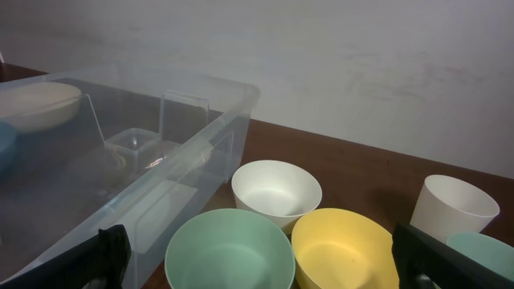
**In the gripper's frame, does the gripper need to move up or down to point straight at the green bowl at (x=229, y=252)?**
down

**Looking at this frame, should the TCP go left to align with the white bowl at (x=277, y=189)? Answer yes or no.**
no

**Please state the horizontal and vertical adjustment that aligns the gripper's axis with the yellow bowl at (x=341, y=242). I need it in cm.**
right by 10.6 centimetres; down by 17.2 centimetres

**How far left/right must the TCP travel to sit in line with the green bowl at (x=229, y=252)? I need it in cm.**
left by 3.0 centimetres

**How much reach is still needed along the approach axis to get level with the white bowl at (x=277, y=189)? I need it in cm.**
26.6 centimetres

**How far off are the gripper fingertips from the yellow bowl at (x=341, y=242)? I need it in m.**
0.264 metres

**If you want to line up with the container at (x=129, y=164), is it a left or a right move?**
left

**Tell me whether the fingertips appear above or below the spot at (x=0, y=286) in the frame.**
above

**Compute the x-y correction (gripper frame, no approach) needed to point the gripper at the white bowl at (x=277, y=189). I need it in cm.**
right by 3.3 centimetres; down by 16.2 centimetres

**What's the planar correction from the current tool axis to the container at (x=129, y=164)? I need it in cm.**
left by 20.5 centimetres; down by 13.4 centimetres

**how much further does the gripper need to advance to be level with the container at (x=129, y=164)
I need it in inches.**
11.7 inches

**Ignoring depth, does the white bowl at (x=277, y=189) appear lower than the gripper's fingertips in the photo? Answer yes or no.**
no

